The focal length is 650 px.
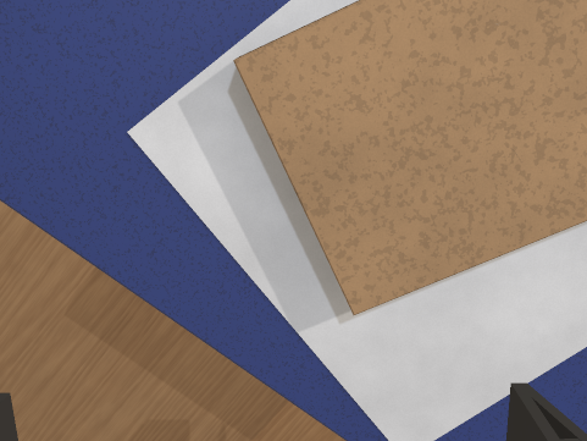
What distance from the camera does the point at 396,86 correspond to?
0.28 m

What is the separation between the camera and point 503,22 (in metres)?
0.27

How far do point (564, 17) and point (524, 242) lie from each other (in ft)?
0.33

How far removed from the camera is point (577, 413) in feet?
1.18

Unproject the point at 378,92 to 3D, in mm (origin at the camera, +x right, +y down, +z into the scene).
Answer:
(37, -55, 280)

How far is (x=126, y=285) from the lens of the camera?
1.119 feet

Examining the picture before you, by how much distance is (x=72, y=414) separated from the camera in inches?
49.74

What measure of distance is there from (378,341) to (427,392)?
4.2 centimetres

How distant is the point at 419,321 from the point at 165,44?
189mm

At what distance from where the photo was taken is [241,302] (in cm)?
34.3

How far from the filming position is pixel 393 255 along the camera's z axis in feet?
0.99

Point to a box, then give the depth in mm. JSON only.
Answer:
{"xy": [453, 115], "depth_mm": 282}

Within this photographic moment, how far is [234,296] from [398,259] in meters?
0.09

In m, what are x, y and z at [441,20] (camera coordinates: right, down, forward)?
(0.062, -0.084, 0.270)

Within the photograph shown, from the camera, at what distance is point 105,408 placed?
1.26 metres
